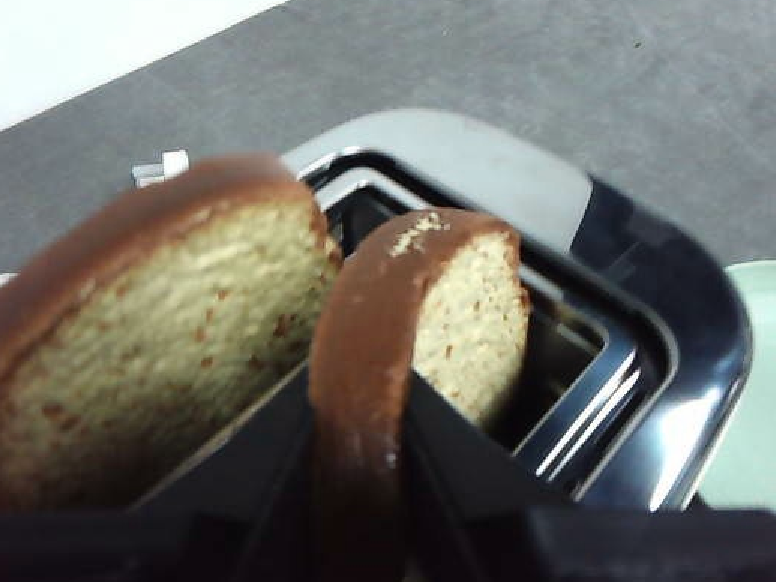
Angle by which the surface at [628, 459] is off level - 9 degrees
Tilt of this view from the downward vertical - 39 degrees
